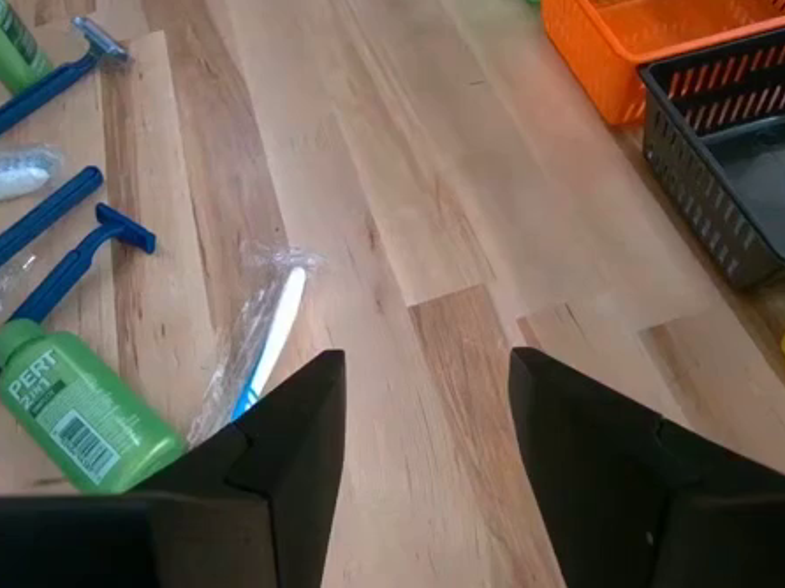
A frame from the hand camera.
- If the robot turns its camera a little to the right, does the orange bin located at (639, 7) move toward the middle of the view?
= yes
- If you cut the photo in half but wanted to keep the part of the orange bin located at (639, 7), which half would you keep, right or left?
= right
